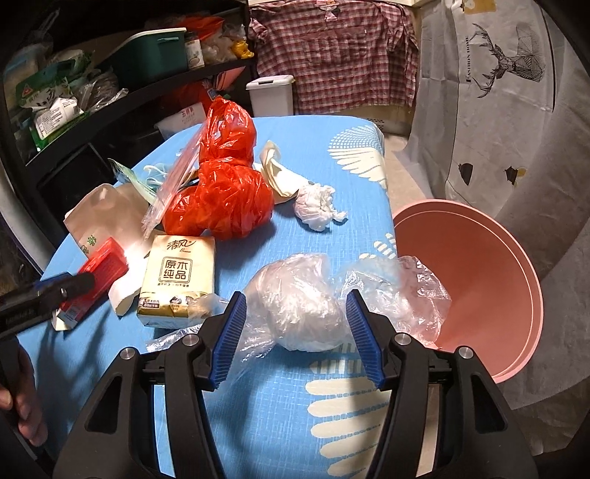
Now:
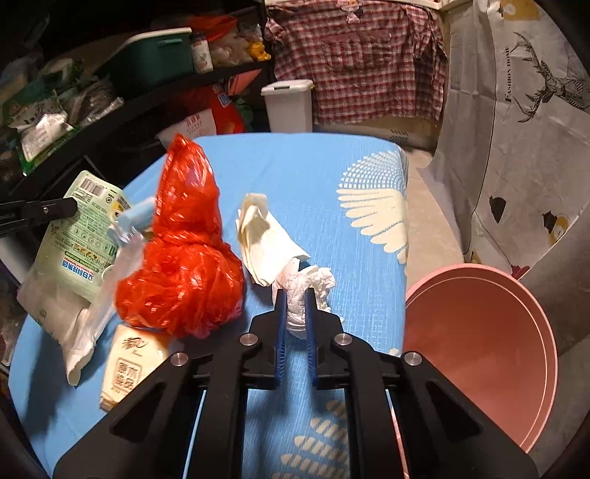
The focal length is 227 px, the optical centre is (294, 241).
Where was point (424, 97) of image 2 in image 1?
[398, 87]
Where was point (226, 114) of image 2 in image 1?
hidden
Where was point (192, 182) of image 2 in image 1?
[237, 123]
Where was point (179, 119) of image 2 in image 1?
[172, 112]
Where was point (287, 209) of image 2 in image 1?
[291, 162]
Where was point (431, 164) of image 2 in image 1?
[407, 147]
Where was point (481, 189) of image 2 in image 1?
[451, 159]
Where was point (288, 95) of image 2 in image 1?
[271, 89]
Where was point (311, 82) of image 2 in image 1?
[291, 77]
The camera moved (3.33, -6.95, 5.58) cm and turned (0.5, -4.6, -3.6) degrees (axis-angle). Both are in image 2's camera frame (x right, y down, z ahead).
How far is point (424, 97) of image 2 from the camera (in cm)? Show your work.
Same point in image 1: (398, 87)
Lens distortion: too large to triangulate
Estimated depth: about 75.0 cm
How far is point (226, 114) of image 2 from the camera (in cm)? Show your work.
Same point in image 1: hidden, so can't triangulate
Estimated depth: about 74.7 cm
